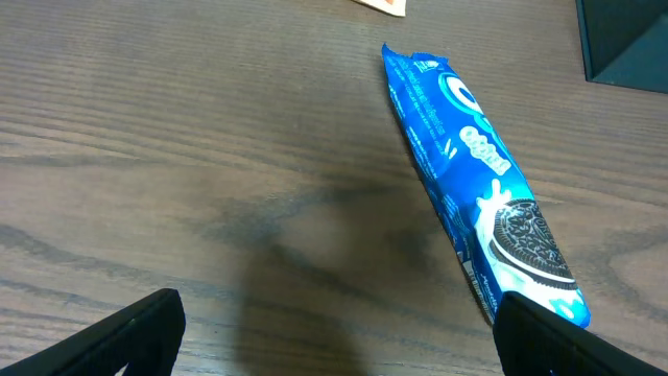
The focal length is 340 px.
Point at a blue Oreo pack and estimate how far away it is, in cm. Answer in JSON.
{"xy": [476, 186], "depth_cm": 17.0}
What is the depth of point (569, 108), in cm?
23.6
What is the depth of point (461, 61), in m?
0.25
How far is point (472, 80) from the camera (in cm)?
24.1
